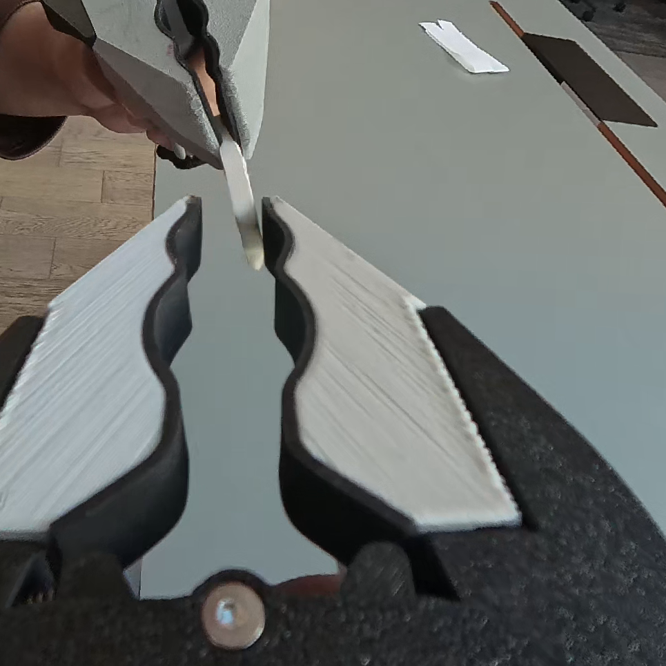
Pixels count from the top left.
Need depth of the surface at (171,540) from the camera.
Approximately 31.5cm
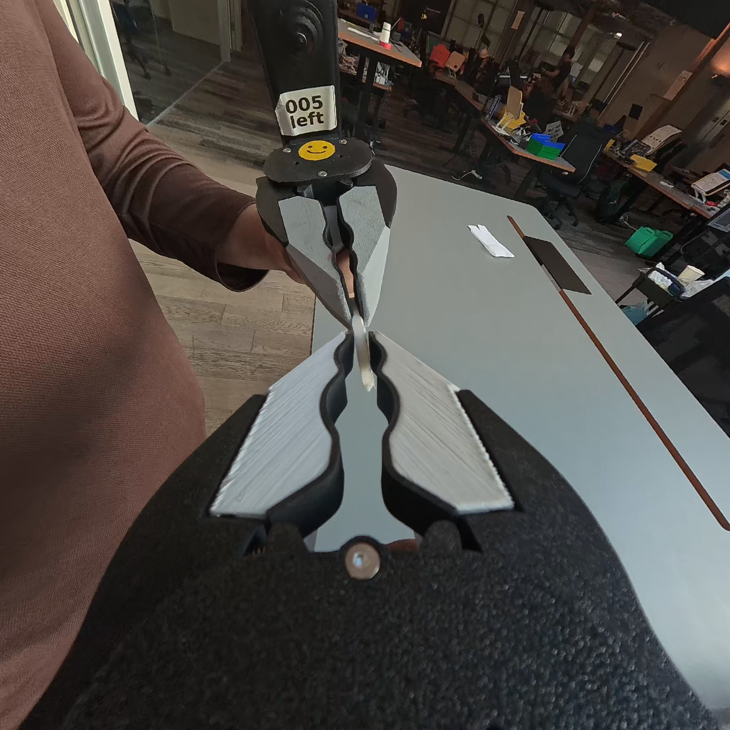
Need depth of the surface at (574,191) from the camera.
Approximately 354.1cm
